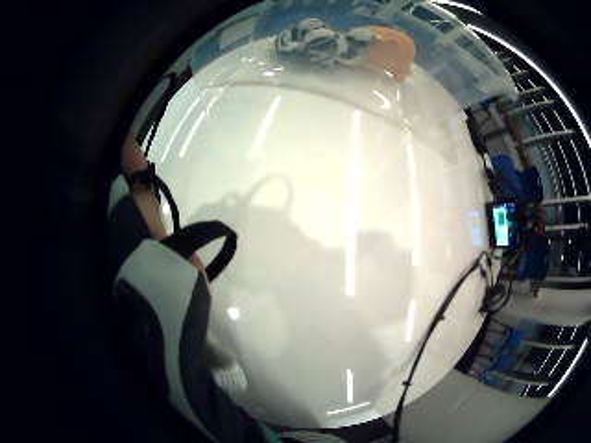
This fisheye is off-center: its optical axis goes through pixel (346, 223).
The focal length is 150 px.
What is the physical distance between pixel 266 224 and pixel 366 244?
0.332 ft

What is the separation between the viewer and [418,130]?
8.66 inches

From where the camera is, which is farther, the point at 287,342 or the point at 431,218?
the point at 431,218

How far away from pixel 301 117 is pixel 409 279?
0.236 m

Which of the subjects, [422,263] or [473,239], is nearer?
[422,263]

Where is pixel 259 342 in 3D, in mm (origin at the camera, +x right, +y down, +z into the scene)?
(-92, 126, 109)

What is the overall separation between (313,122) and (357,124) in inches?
2.31

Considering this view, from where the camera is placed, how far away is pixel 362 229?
0.159 metres

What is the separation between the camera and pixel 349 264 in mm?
151

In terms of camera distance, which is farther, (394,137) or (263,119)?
(394,137)

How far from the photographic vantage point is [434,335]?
0.618 ft

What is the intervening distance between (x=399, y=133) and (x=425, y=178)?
0.260ft

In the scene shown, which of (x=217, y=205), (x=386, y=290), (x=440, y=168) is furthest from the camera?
(x=440, y=168)

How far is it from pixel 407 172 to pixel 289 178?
15.1cm

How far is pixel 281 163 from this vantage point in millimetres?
131

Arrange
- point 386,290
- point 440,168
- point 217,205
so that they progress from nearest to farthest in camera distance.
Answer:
point 217,205, point 386,290, point 440,168

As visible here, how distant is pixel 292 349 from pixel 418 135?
0.357 metres

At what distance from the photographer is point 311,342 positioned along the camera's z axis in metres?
0.127

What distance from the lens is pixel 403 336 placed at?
0.540 ft

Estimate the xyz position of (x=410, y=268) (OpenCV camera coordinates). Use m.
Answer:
(0.082, 0.058, 0.177)

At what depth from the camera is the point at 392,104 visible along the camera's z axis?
20.5 cm

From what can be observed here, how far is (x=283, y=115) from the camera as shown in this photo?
133 millimetres

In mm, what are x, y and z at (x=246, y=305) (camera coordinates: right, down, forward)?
(-97, 80, 111)
